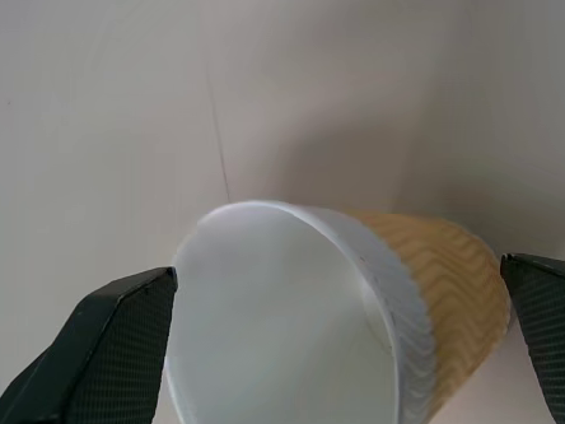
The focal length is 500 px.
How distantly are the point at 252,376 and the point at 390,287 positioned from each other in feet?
0.182

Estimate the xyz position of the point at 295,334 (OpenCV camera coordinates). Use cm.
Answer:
(0.4, 3.5, 14.5)

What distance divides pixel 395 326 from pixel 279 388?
54 millimetres

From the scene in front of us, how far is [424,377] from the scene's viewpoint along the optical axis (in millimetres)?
101

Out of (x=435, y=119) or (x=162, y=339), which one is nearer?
(x=162, y=339)

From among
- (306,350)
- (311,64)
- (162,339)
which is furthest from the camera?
(311,64)

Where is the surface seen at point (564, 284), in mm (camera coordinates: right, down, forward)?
(46, 12, 82)

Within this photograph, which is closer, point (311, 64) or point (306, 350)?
point (306, 350)

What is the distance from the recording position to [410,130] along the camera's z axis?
177mm

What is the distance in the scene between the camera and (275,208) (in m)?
0.110

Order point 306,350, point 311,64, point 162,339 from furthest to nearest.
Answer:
point 311,64 → point 306,350 → point 162,339

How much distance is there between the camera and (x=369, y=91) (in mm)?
187

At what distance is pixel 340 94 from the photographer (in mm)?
196

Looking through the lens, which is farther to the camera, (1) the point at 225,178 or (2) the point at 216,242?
(1) the point at 225,178

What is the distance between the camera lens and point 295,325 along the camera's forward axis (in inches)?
5.74

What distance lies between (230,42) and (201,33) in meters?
0.021

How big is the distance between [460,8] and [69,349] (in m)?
0.158

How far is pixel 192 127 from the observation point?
25.1 centimetres

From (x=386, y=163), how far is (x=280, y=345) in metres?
0.079

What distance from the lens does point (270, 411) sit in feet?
0.420

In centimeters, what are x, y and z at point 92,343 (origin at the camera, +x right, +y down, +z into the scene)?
(-2.5, 1.7, 6.6)

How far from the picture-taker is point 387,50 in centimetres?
18.3
